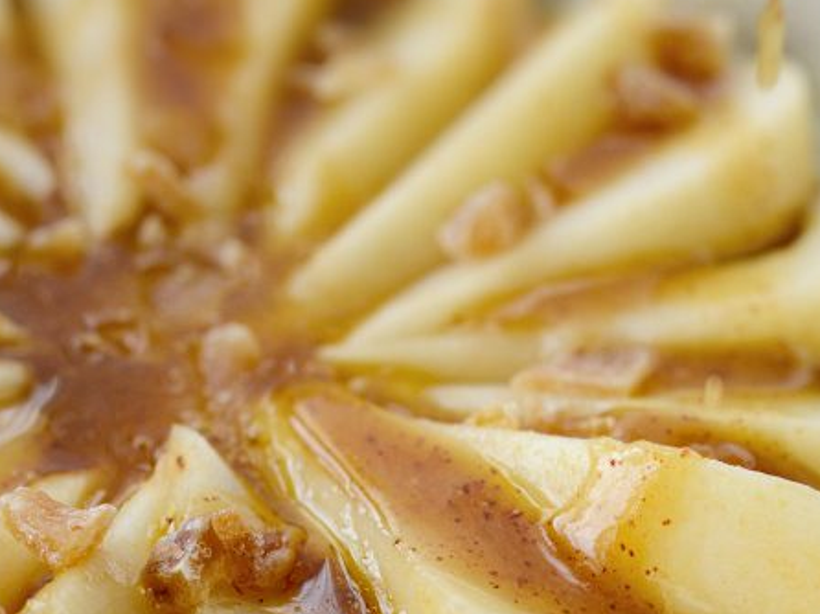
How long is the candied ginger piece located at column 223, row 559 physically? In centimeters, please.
1.7 cm
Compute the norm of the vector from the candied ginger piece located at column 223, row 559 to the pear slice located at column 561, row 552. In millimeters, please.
35 mm
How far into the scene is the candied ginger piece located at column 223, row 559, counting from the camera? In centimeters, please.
34.7 cm
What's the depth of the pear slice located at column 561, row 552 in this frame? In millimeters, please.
351 mm
